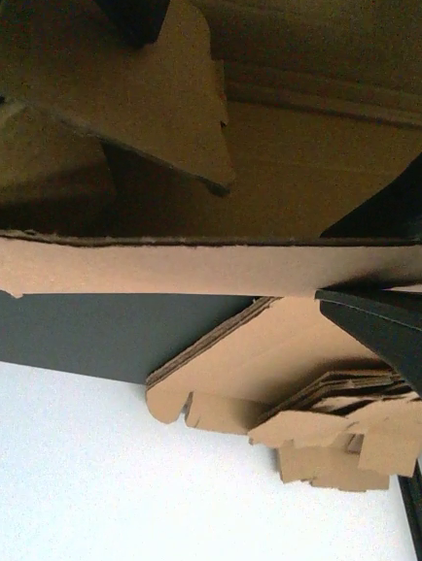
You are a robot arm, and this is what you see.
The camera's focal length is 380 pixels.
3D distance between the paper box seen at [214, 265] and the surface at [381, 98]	12.4 cm
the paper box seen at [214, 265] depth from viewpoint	7.5 cm
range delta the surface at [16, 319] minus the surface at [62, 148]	24.8 cm
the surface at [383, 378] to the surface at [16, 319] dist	33.2 cm
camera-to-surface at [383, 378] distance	35.0 cm
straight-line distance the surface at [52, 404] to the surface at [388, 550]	56.3 cm
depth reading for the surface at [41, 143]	7.7 cm
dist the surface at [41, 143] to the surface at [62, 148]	0.5 cm
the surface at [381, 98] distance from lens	15.2 cm
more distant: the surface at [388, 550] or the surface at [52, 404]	the surface at [388, 550]
